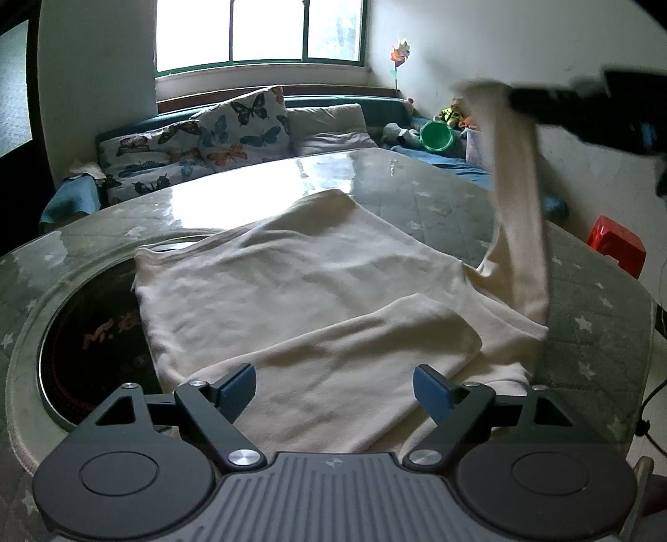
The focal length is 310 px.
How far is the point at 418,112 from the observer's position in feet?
7.36

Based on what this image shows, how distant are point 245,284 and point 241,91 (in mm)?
2209

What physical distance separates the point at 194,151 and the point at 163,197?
1.27m

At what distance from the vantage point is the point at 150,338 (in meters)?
0.21

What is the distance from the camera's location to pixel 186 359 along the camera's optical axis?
0.20 metres

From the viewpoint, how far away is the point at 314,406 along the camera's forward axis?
175 mm

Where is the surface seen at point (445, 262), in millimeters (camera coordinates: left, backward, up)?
(-110, -295, 32)

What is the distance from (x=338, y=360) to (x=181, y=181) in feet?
4.96

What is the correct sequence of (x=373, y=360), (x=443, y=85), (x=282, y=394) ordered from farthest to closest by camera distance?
(x=443, y=85) → (x=373, y=360) → (x=282, y=394)

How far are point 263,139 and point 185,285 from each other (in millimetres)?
1665

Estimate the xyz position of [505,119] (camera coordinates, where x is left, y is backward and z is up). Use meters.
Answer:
(-0.110, -0.155, 0.114)

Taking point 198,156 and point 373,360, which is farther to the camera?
point 198,156

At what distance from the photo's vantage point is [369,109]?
2.02m

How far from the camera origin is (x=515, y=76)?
4.617 ft

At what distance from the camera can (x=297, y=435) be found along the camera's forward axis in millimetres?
159

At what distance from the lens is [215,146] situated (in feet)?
4.91

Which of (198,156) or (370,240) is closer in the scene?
(370,240)

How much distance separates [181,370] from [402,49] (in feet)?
8.79

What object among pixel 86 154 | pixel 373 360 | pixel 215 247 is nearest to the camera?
pixel 373 360

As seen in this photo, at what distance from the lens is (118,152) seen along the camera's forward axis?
122.0 cm

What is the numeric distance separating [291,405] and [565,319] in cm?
27.5

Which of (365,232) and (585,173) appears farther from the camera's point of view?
(585,173)

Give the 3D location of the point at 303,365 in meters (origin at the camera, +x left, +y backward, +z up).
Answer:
(0.021, -0.199, -0.046)
